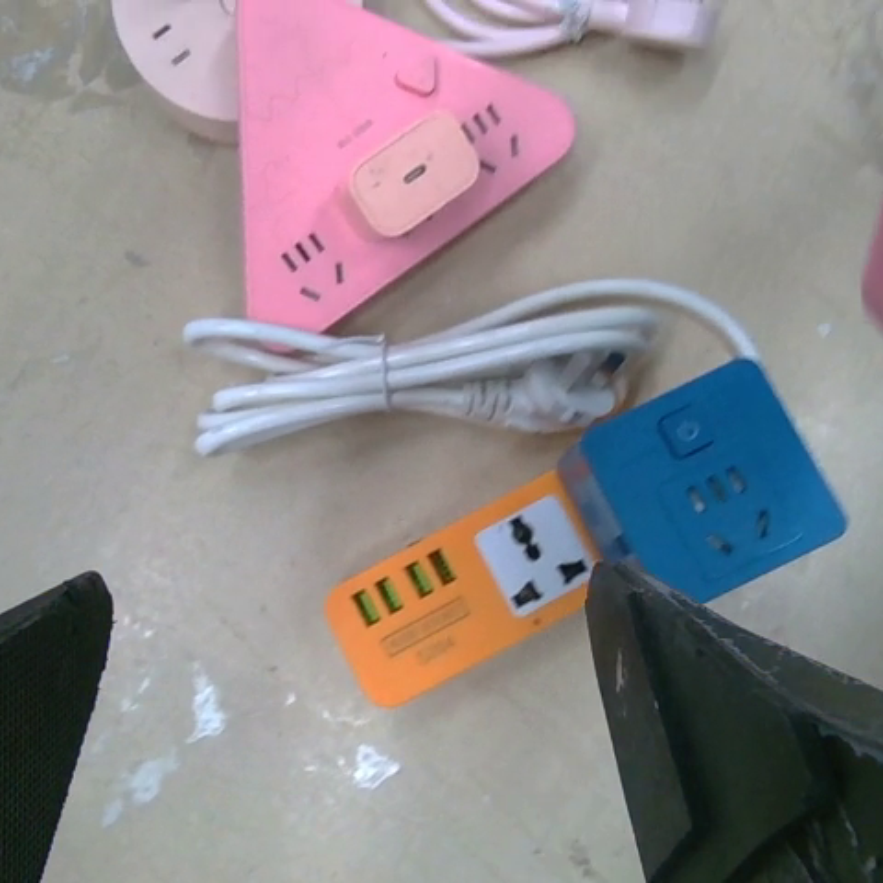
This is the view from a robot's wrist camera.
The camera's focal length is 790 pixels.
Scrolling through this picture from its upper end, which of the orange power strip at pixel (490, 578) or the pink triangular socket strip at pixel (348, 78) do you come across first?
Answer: the pink triangular socket strip
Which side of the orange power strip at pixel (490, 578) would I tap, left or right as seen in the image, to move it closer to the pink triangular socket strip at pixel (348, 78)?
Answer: right
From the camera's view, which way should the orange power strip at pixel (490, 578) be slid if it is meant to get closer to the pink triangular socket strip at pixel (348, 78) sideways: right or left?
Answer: left
